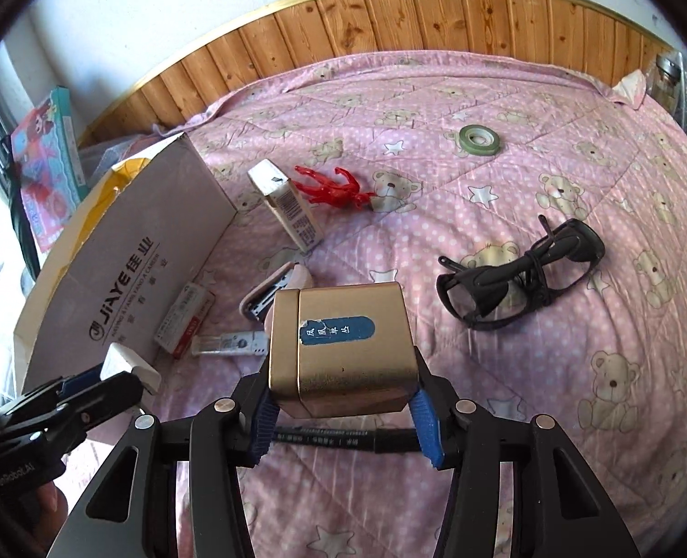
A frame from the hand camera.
Give the pixel coordinates of a blue oval label.
=> [341, 330]
Find a black marker pen. Give the pixel, then the depth in cm.
=> [341, 438], 14.4cm
